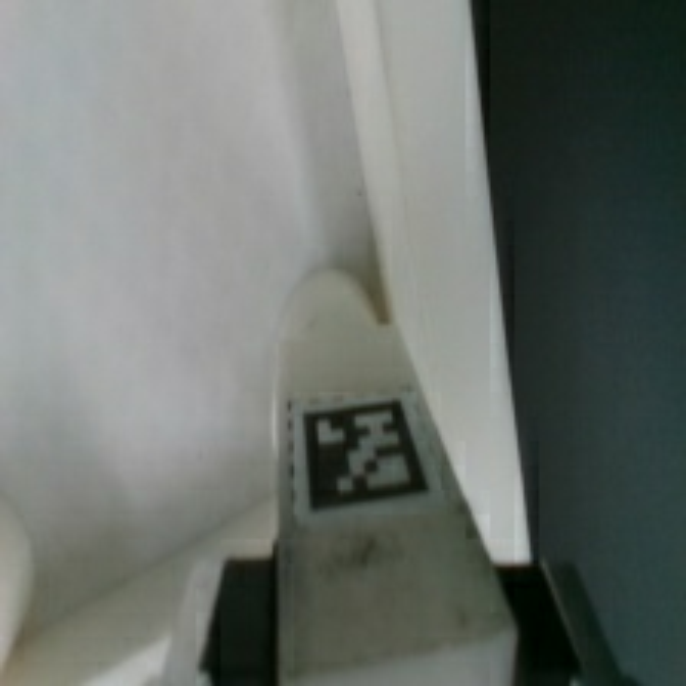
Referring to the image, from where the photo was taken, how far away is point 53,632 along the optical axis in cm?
15.6

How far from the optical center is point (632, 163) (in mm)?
155

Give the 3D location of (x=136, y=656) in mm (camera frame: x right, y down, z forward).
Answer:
(-59, 50, 135)

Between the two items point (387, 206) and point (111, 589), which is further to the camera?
point (111, 589)

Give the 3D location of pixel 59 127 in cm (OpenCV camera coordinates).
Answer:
(-7.8, -3.2, 13.1)

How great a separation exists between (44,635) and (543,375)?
6.75 inches

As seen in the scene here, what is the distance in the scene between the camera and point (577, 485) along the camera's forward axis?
175mm

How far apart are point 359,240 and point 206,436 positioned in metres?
0.059

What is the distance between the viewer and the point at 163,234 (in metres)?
0.140

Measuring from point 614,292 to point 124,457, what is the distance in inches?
6.38

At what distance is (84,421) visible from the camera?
147 mm

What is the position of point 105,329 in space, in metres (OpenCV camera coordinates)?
(-0.071, -0.001, 0.143)

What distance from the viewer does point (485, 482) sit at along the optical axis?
13.9 cm

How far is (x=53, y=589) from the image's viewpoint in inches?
6.12

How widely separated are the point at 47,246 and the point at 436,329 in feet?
0.358

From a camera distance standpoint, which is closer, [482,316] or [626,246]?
[482,316]

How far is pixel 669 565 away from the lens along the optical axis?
188mm

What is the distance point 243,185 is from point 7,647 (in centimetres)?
10.2

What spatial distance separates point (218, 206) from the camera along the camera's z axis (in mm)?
140

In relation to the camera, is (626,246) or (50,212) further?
(626,246)

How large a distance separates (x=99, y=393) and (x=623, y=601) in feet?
0.631
